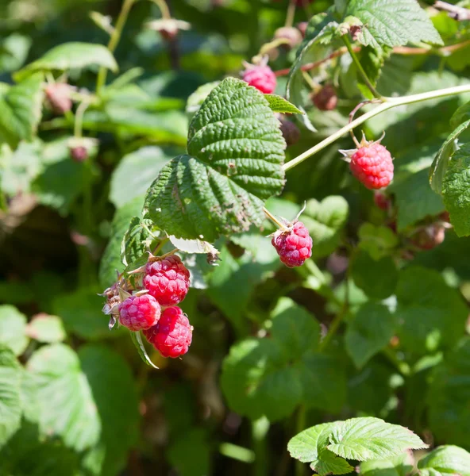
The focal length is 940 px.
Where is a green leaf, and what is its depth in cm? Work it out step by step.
Pixel: (221, 168)
Endpoints: (181, 236), (262, 95)
Size in the image = √((262 − 181)² + (236 − 95)²) = 163 px
True size ≈ 5.7 cm
Depth = focal length × true size ÷ size in the image = 940 × 5.7 ÷ 163 = 32.9 cm
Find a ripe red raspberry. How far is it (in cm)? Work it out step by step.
Pixel: (171, 333)
Endpoints: (166, 356), (177, 306)
Size in the image = √((177 − 166)² + (356 − 306)²) = 51 px
True size ≈ 1.8 cm
Depth = focal length × true size ÷ size in the image = 940 × 1.8 ÷ 51 = 33.2 cm
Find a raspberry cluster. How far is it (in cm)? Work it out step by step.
Pixel: (156, 309)
Endpoints: (159, 259), (163, 356)
Size in the image = √((163 − 159)² + (356 − 259)²) = 97 px
True size ≈ 3.4 cm
Depth = focal length × true size ÷ size in the image = 940 × 3.4 ÷ 97 = 32.9 cm
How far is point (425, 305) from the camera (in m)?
0.48
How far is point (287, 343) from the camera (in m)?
0.48
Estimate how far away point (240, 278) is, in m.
0.49
